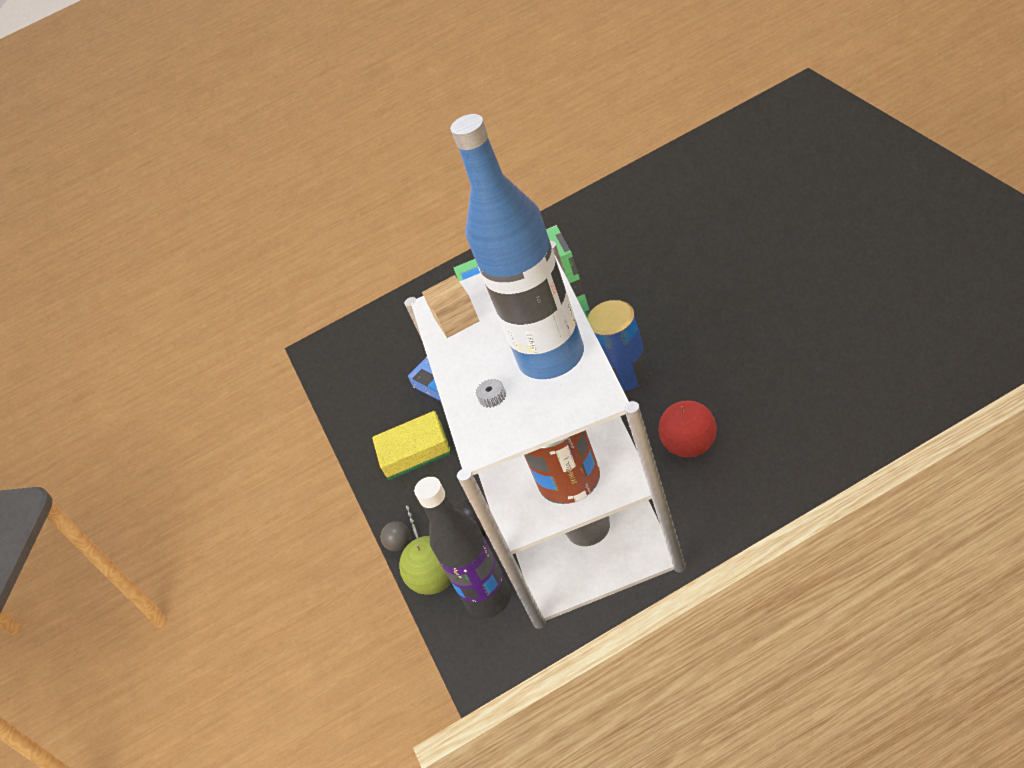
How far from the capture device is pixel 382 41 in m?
3.857

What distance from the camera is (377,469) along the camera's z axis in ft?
5.019

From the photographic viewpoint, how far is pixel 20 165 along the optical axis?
400.1 cm

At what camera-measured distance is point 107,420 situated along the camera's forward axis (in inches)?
110.72

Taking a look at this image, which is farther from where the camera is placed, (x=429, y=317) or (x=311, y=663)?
(x=311, y=663)

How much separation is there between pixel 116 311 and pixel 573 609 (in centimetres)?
230.4

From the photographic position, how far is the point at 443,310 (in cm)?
119.5

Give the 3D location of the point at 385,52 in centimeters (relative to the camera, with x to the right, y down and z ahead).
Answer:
(-45.4, -118.9, 379.2)

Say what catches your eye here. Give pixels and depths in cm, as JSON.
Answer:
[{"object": "ball", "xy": [395, 536], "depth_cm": 139.0}, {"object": "sponge", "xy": [411, 445], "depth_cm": 149.7}]

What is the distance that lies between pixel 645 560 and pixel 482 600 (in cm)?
20.5

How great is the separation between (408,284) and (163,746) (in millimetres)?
1051

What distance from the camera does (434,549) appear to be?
1.220 metres

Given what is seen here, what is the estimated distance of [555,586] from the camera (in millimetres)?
1303

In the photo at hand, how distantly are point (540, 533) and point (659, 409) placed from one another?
0.351 metres

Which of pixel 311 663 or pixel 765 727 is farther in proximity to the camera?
pixel 311 663

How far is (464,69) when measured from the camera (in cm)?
354.9

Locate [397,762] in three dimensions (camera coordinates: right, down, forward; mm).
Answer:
(-207, 684, 1911)

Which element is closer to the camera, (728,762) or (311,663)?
(728,762)
